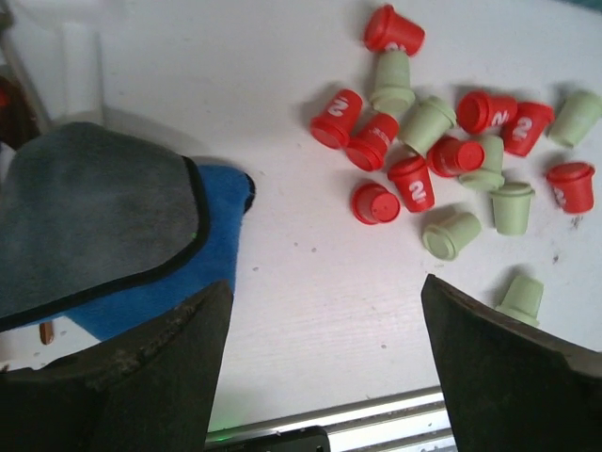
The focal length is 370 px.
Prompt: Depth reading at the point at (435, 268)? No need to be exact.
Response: Roughly 35 cm

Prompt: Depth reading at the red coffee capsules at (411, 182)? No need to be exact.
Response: Roughly 31 cm

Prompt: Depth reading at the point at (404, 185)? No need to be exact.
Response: Roughly 31 cm

